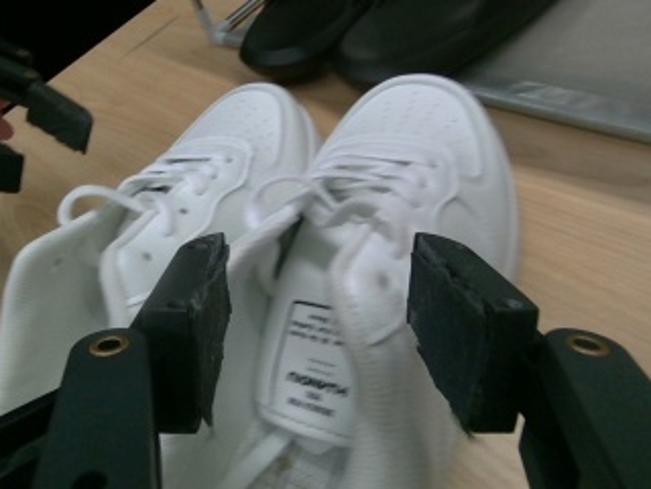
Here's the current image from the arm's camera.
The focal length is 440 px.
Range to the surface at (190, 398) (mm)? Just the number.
69

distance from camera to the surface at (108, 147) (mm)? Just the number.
372

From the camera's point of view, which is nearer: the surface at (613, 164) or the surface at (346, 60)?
surface at (613, 164)

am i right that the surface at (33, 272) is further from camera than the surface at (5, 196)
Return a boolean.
False

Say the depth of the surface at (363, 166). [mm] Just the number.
184

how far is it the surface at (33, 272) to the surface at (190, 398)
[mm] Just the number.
133

